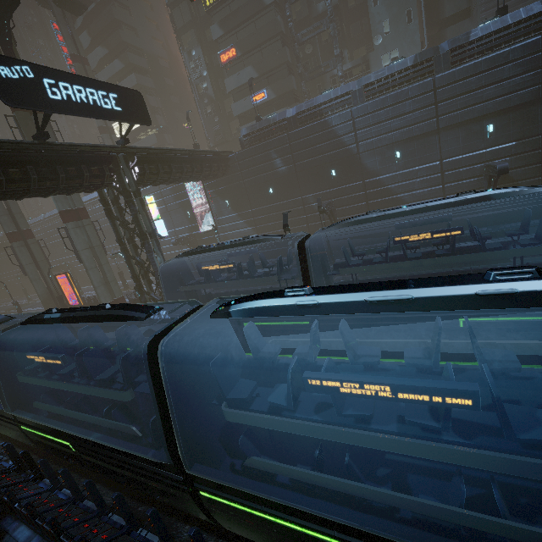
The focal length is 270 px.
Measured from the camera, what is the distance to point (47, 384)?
7.72 m

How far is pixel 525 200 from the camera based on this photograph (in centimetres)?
2039

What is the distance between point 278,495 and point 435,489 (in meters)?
2.71

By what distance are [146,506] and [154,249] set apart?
15.8m

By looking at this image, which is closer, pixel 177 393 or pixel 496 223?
pixel 177 393

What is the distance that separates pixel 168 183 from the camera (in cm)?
2395

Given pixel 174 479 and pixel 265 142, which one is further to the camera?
pixel 265 142

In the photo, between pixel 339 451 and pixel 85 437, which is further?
pixel 85 437

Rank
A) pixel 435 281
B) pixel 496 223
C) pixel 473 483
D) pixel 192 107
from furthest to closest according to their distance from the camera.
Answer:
pixel 192 107
pixel 496 223
pixel 473 483
pixel 435 281

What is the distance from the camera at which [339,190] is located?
2545 centimetres

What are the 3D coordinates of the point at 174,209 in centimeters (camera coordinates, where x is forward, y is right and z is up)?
(3450, -1234, 782)

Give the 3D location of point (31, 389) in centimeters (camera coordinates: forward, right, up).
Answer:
(981, -866, -431)

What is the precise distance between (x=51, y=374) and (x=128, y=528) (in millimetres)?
5126

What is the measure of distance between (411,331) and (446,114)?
64.8 feet

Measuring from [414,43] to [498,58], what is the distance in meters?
14.8

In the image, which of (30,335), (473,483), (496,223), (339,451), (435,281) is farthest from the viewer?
(496,223)

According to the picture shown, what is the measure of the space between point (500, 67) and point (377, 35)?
1729 centimetres

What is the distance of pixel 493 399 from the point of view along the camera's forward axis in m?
3.28

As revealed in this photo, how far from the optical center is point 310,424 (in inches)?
155

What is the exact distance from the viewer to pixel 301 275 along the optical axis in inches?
419

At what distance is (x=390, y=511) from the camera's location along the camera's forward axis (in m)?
4.52

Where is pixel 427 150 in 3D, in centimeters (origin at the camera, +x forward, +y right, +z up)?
(2181, 1258, 971)

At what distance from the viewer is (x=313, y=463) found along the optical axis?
4.66 m
